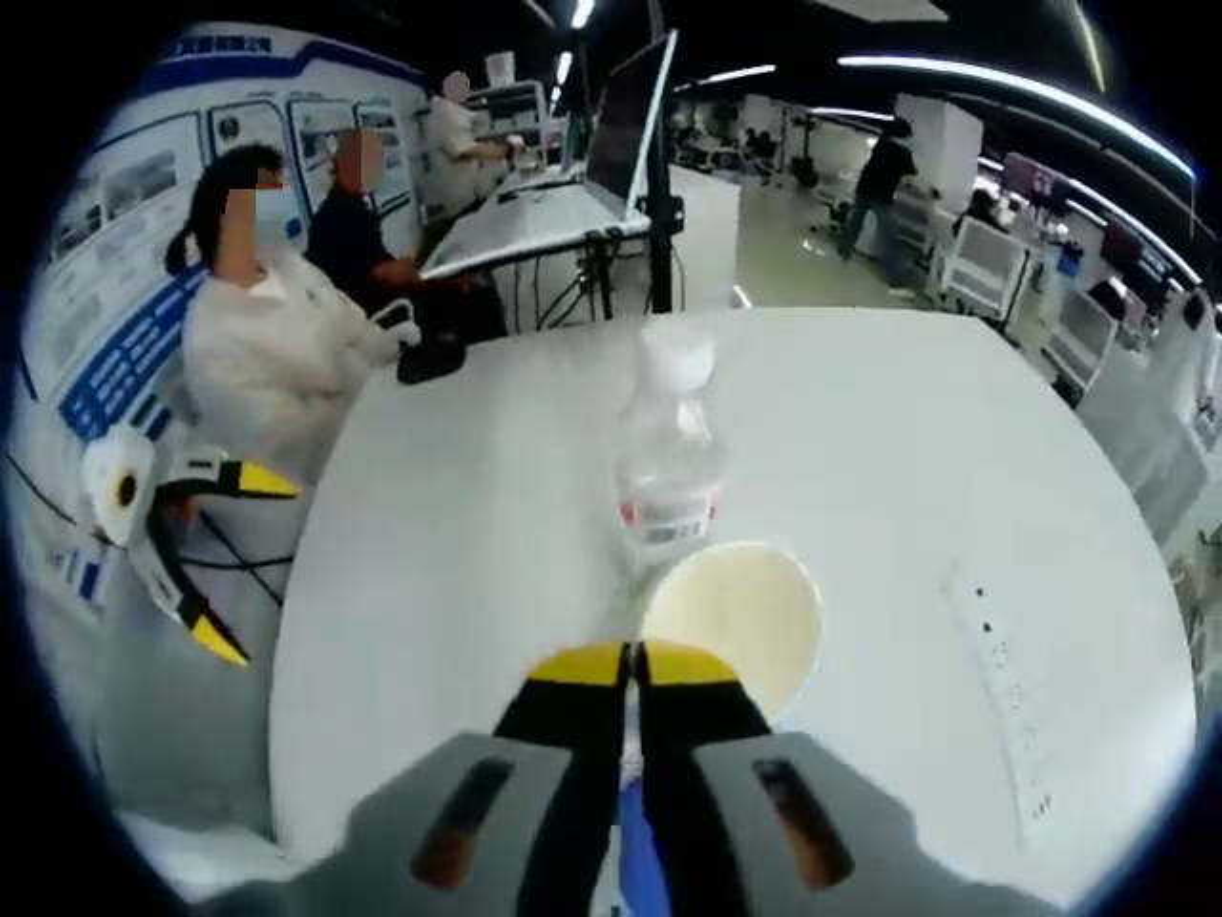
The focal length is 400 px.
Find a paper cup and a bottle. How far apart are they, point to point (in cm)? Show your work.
Paper cup: at (745, 602), depth ≈ 12.8 cm
Bottle: at (673, 453), depth ≈ 17.7 cm
Difference in the image plane ≈ 5.6 cm
Depth difference = 17.7 − 12.8 = 4.9 cm
Distance = √(difference in the image plane² + depth difference²) = √(5.6² + 4.9²) = 7.4 cm
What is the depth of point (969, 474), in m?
0.32
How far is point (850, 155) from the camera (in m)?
3.03
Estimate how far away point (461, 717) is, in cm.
20.6
